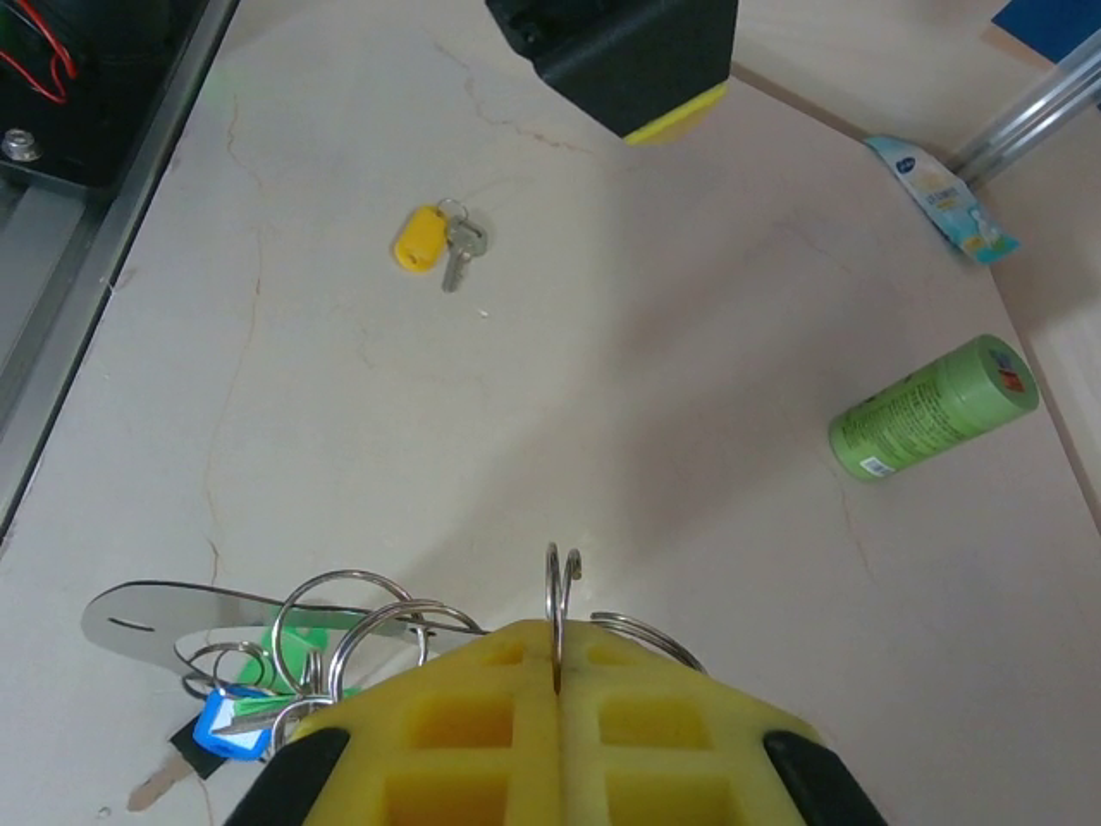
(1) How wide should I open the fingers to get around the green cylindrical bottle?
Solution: 4.8 cm
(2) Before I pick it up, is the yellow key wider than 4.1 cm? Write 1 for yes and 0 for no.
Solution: 0
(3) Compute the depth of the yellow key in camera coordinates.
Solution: 36.0 cm
